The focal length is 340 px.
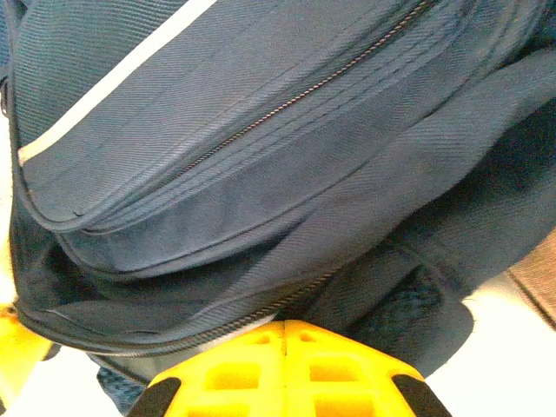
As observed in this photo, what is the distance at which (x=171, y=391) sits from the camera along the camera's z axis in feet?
0.193

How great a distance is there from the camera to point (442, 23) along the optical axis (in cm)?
7.3

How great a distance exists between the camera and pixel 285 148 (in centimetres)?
8.9

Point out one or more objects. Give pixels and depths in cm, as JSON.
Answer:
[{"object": "zipper", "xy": [262, 312], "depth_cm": 9.3}]

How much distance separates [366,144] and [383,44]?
23 millimetres

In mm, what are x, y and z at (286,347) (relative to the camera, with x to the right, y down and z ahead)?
(1, 31, 74)

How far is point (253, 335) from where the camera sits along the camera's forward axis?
81 mm

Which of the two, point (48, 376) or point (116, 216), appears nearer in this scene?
point (116, 216)

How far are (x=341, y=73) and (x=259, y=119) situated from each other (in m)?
0.023

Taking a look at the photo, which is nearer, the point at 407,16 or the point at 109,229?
the point at 407,16

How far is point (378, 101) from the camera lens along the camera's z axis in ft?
0.258

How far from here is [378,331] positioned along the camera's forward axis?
9.1cm

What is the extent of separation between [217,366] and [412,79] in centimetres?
7.6

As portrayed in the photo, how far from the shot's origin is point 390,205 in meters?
0.086

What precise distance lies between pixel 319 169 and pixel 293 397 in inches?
2.10

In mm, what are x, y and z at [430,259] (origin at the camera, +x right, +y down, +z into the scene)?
(42, 14, 94)

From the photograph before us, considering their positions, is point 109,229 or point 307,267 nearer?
point 307,267

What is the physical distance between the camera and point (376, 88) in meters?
0.077
